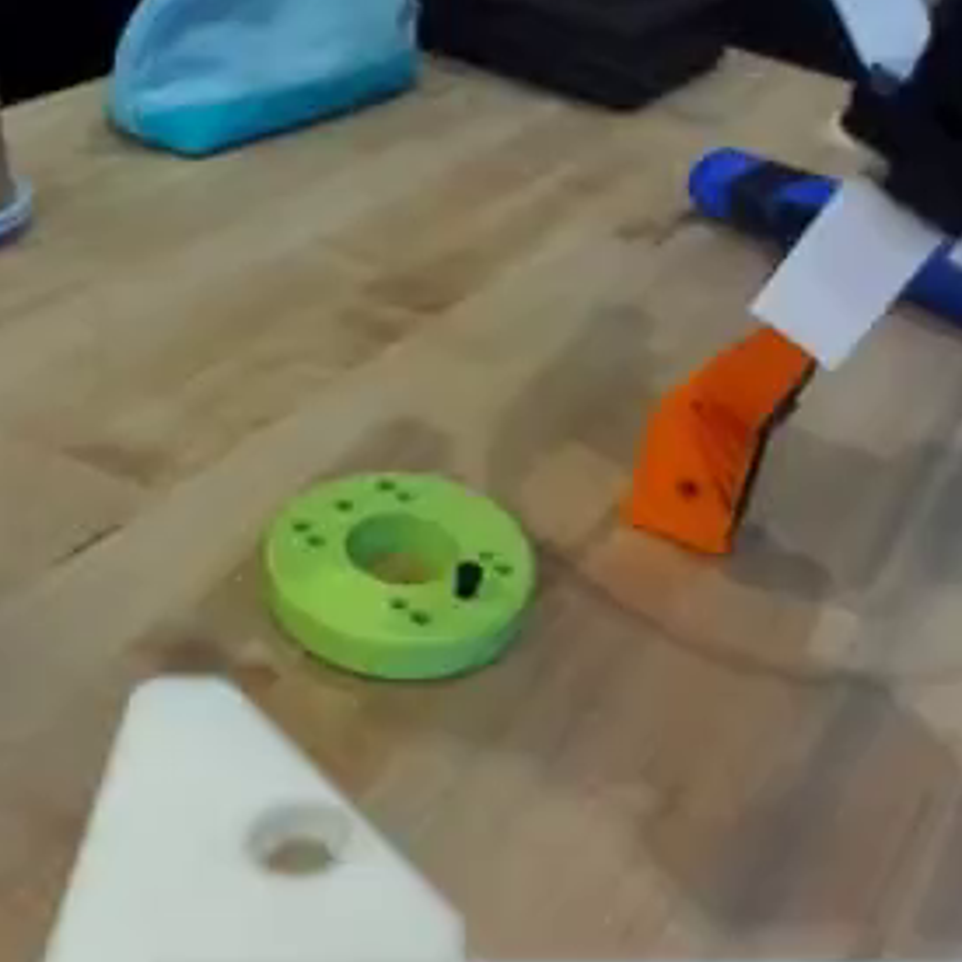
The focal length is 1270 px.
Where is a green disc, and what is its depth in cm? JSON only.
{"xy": [400, 557], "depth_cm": 43.7}
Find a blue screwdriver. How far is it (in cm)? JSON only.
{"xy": [764, 197], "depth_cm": 67.2}
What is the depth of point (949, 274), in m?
0.617
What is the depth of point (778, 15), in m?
1.861
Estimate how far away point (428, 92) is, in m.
0.817
